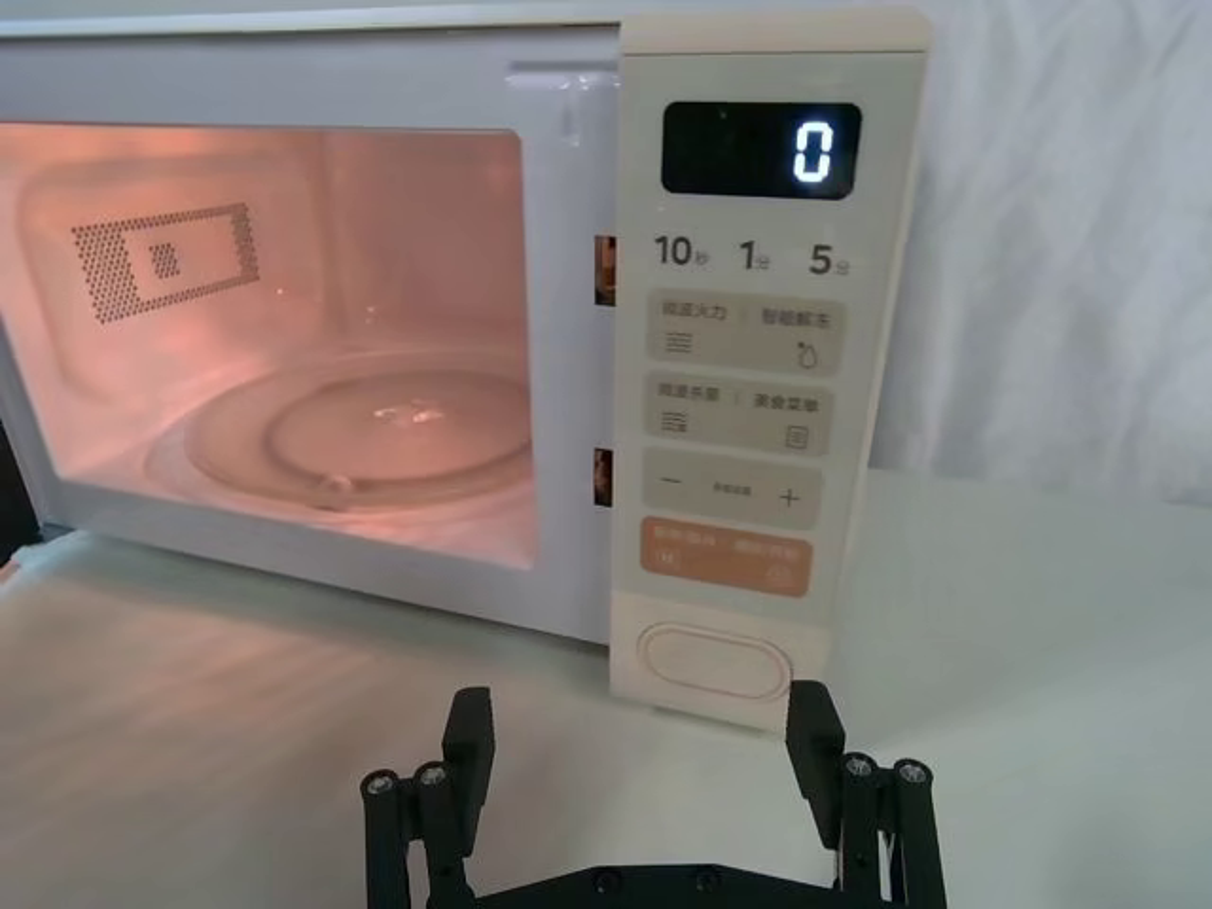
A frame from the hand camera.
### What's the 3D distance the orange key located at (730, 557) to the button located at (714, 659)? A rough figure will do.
Around 5 centimetres.

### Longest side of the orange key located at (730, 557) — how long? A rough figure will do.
Around 6 centimetres.

